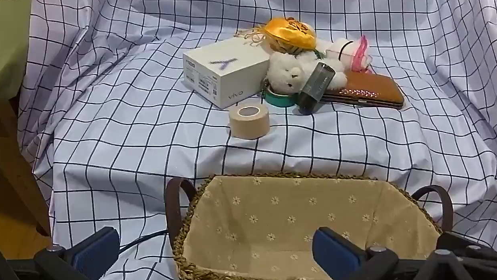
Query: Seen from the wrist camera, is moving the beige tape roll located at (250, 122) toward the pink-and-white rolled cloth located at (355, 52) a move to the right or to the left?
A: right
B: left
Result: A
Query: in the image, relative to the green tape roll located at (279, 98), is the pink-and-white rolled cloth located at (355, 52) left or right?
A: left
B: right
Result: B
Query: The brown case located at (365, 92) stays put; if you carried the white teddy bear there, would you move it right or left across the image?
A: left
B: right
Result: B
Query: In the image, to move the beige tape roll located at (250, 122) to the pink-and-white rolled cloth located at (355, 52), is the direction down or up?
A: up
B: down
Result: A
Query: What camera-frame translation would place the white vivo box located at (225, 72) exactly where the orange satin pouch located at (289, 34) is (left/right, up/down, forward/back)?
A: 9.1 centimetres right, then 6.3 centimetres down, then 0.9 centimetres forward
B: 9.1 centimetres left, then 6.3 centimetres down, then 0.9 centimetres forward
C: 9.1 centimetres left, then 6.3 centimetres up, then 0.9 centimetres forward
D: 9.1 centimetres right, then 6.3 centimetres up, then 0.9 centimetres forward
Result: D
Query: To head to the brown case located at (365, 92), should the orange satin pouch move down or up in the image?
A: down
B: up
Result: A
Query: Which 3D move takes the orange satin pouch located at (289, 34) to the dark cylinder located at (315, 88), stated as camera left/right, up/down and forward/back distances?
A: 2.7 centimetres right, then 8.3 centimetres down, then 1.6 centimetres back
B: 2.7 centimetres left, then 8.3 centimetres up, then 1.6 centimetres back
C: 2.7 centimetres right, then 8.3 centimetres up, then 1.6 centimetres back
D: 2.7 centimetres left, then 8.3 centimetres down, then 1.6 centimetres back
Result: A
